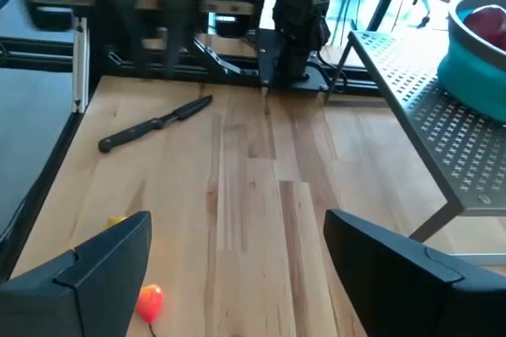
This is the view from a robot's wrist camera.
[request] Before grasping the knife at (155, 124), does the gripper need to go left?
[reply] Yes
